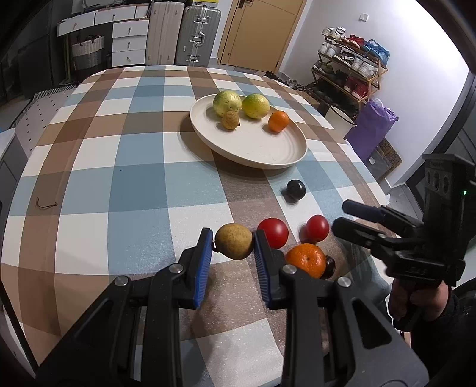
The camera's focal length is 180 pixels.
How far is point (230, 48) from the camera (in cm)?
220.7
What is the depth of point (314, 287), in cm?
6.2
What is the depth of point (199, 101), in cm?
32.6
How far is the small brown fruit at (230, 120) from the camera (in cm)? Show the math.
Real size: about 3.6 cm
Edge pixels: (230, 110), (230, 130)
Size in the image = 130 - 110 = 20 px
Distance = focal length * real size / size in the image = 180 * 3.6 / 20 = 32.4 cm
